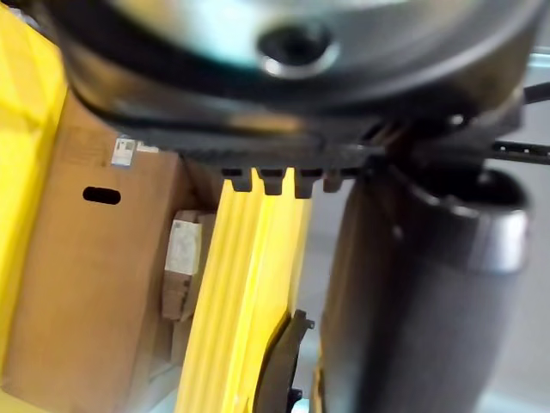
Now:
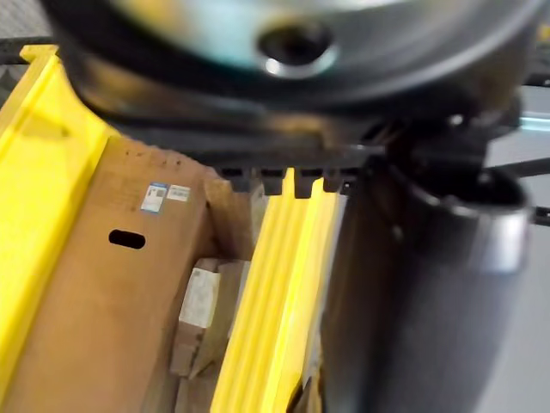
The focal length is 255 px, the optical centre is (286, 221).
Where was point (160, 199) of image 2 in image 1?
[130, 152]
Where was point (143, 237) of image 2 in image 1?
[117, 193]
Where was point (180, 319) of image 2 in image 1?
[166, 268]
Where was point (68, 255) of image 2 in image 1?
[44, 215]
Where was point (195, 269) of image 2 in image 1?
[175, 221]
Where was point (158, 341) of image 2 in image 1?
[146, 289]
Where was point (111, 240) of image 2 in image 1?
[85, 197]
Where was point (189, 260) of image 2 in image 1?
[167, 212]
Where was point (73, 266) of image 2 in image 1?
[52, 226]
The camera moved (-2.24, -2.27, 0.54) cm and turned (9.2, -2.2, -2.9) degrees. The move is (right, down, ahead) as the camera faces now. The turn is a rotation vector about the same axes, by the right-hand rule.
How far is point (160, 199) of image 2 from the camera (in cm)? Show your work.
Same point in image 1: (130, 152)
Lens distortion: small
Corrected for the turn = (130, 152) rotated by (-9.2, 2.2, 2.9) degrees = (150, 188)
Shift in y = 188 - 199 = -11 px
Pixels from centre = 188 - 221 = -33 px
Depth = (focal length * move down - pixels from centre * move ahead) / shift = (255 * (-2.27) - (-33) * 0.54) / (-11) = (-578.85 - (-17.82)) / (-11) = -561.03 / (-11) = 51.0 cm
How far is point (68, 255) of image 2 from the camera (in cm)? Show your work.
Same point in image 1: (44, 215)
Lens distortion: small
Corrected for the turn = (44, 215) rotated by (-9.2, 2.2, 2.9) degrees = (60, 244)
Shift in y = 244 - 255 = -11 px
Pixels from centre = 244 - 221 = 23 px
Depth = (focal length * move down - pixels from centre * move ahead) / shift = (255 * (-2.27) - 23 * 0.54) / (-11) = (-578.85 - 12.42) / (-11) = -591.27 / (-11) = 53.8 cm
